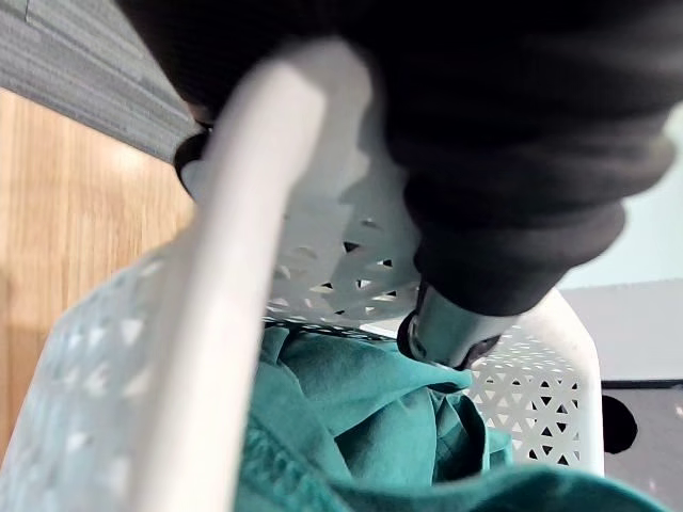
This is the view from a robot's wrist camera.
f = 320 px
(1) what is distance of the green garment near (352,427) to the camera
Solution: 140 millimetres
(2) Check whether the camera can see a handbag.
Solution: nope
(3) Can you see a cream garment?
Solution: nope
